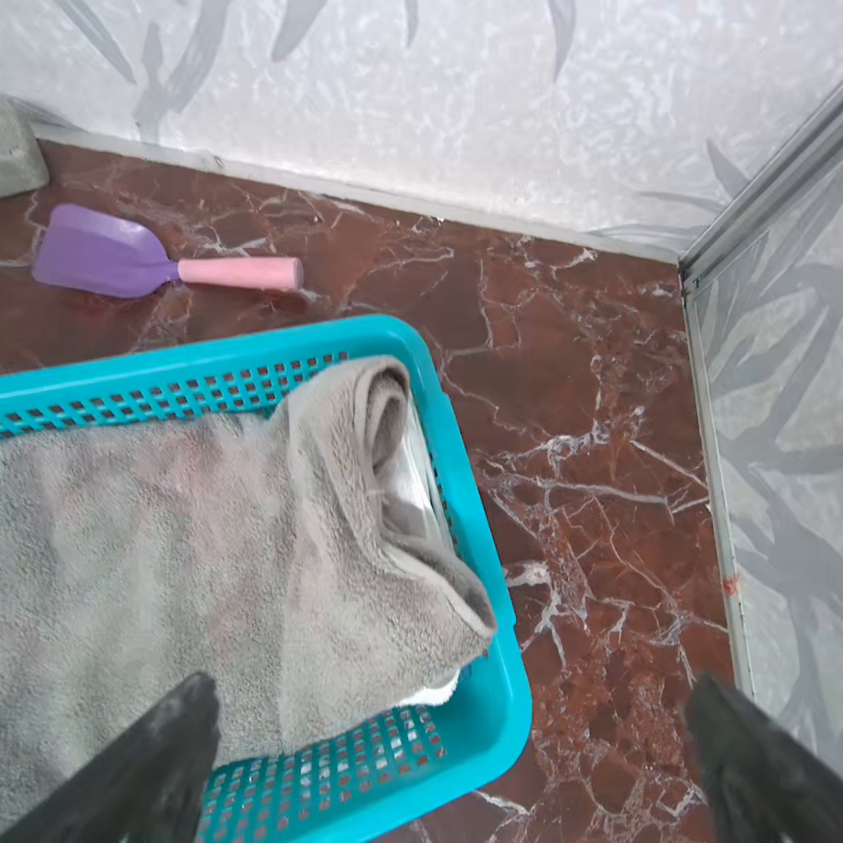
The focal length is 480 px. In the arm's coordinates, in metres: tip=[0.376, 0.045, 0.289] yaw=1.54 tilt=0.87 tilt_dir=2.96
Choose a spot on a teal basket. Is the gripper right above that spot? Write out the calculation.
Teal basket: pixel (119, 366)
Going straight down, the gripper lands at: (390, 658)
Error right in the picture ~ -0.162 m
Error up in the picture ~ 0.147 m
Picture right, in the arm's axes = (cos(yaw), sin(yaw)) = (cos(1.54), sin(1.54)) = (0.031, 1.000)
Picture up, in the arm's axes = (-sin(yaw), cos(yaw)) = (-1.000, 0.031)
Move = error right * picture right + error up * picture up = -0.162 * (0.031, 1.000) + 0.147 * (-1.000, 0.031) = (-0.152, -0.157) m
Target = tip + move = (0.376, 0.045) + (-0.152, -0.157) = (0.224, -0.112) m
Distance to move = sqrt((-0.152)**2 + (-0.157)**2) = 0.219 m
Lined up (within 0.02 m)? 0.219 >= 0.02, so no
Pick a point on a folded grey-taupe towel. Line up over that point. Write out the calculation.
Folded grey-taupe towel: pixel (46, 570)
Going straight down, the gripper lands at: (390, 658)
Error right in the picture ~ -0.193 m
Error up in the picture ~ 0.044 m
Picture right, in the arm's axes = (cos(yaw), sin(yaw)) = (cos(1.54), sin(1.54)) = (0.031, 1.000)
Picture up, in the arm's axes = (-sin(yaw), cos(yaw)) = (-1.000, 0.031)
Move = error right * picture right + error up * picture up = -0.193 * (0.031, 1.000) + 0.044 * (-1.000, 0.031) = (-0.050, -0.192) m
Target = tip + move = (0.376, 0.045) + (-0.050, -0.192) = (0.326, -0.147) m
Distance to move = sqrt((-0.050)**2 + (-0.192)**2) = 0.198 m
Already lined up (within 0.02 m)? 0.198 >= 0.02, so no
